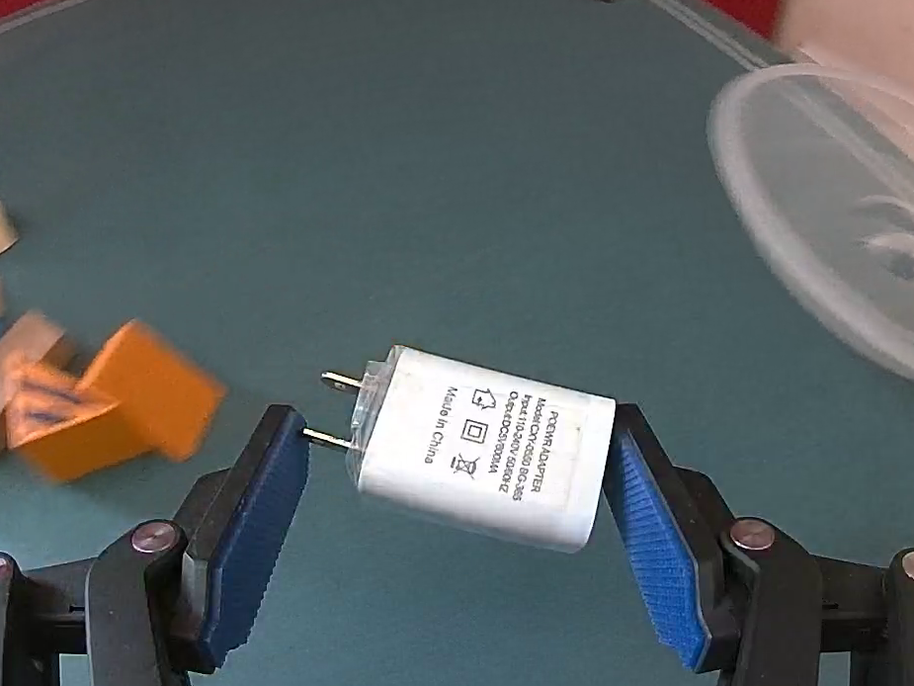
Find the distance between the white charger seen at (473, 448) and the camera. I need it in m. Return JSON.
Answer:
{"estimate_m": 0.101}
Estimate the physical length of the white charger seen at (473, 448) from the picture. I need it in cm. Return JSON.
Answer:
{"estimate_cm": 4.5}
